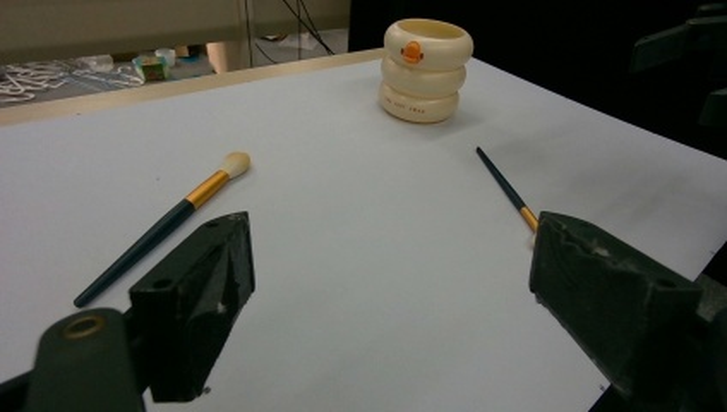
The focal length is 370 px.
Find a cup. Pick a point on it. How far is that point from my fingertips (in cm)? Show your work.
Where the fingertips would meet: pixel (395, 230), depth: about 11.4 cm
Cup: pixel (427, 45), depth: about 39.4 cm
Forward = object depth - fingertip depth = 39.4 - 11.4 = 28.0 cm
Right of the fingertips: about 5.9 cm
Down from the fingertips: about -17.8 cm
Straight-line distance = sqrt(forward^2 + right^2 + down^2) = sqrt(28.0^2 + 5.9^2 + (-17.8)^2) = 33.7 cm
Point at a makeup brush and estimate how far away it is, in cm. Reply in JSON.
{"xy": [235, 163], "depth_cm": 33.7}
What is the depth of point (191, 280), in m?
0.067
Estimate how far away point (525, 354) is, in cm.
23.3
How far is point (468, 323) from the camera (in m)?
0.247
